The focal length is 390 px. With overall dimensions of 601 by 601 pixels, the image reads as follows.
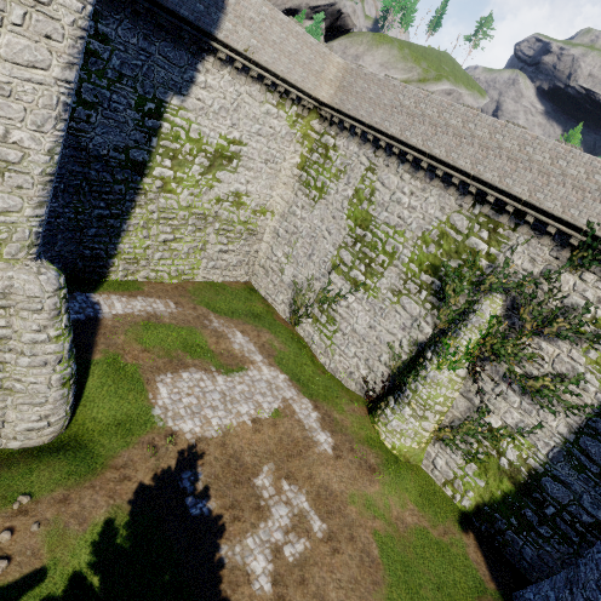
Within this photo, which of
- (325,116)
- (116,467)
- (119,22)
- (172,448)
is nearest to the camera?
(116,467)

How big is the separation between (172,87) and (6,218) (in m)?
11.6

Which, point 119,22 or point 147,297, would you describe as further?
point 147,297

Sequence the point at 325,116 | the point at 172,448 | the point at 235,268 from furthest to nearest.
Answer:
1. the point at 235,268
2. the point at 325,116
3. the point at 172,448

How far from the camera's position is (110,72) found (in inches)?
669

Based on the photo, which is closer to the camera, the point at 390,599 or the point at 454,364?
the point at 390,599

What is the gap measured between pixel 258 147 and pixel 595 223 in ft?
59.2

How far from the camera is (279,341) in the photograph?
927 inches

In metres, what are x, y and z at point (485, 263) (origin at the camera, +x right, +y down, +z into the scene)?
(8.78, -1.76, 17.62)

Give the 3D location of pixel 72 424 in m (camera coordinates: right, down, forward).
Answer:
(-7.93, 4.32, 14.53)

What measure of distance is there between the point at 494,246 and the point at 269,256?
50.3ft

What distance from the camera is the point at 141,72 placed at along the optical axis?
17.6 metres

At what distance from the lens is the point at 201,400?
17393mm

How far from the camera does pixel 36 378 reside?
40.7 feet

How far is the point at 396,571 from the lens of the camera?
1521 centimetres

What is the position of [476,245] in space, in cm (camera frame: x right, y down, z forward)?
(849, -266, 1786)

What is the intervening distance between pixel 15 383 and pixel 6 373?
0.37 m

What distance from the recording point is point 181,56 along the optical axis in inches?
714

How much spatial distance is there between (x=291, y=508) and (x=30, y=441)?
915cm

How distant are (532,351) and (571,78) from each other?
86613 mm

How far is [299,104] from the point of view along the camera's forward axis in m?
23.3

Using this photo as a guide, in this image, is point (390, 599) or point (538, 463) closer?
point (390, 599)

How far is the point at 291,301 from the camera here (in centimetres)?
2634
